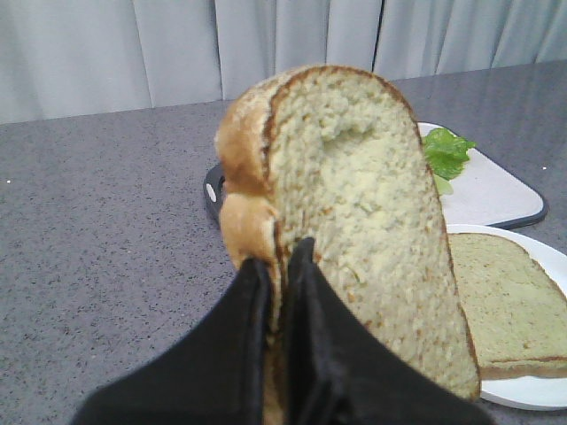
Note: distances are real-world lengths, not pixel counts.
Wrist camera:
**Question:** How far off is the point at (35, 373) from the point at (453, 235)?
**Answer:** about 365 millimetres

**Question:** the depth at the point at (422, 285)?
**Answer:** about 165 millimetres

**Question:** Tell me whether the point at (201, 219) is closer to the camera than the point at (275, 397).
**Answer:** no

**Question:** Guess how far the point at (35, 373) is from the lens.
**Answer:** about 317 millimetres

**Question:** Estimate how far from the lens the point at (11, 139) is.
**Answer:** about 619 millimetres

